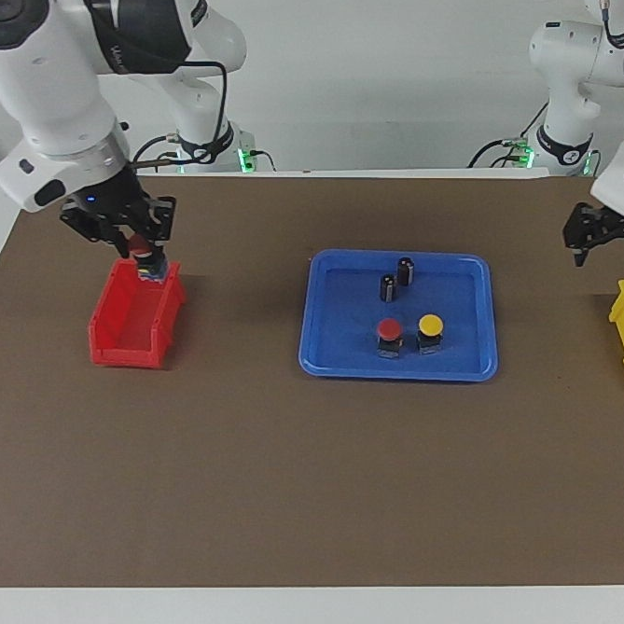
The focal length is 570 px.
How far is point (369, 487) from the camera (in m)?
0.862
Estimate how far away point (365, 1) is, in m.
1.561
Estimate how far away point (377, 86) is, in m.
1.775
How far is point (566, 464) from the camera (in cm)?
88.7
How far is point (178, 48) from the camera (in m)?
0.586
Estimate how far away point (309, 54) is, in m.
1.681
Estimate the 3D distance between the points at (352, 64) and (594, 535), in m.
1.426
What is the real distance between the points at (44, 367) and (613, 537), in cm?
94.1
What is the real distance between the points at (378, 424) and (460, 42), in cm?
122.8
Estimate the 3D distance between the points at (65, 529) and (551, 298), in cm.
87.2
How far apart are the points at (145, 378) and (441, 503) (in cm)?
52.4
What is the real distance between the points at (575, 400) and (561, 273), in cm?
26.4
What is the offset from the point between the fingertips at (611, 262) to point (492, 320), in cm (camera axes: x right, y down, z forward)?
-11.9, 9.2, 23.0
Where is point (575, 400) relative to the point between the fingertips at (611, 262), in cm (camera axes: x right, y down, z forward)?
0.7, 22.1, 17.0
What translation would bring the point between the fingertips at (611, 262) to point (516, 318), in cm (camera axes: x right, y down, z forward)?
-6.9, 9.0, 26.3
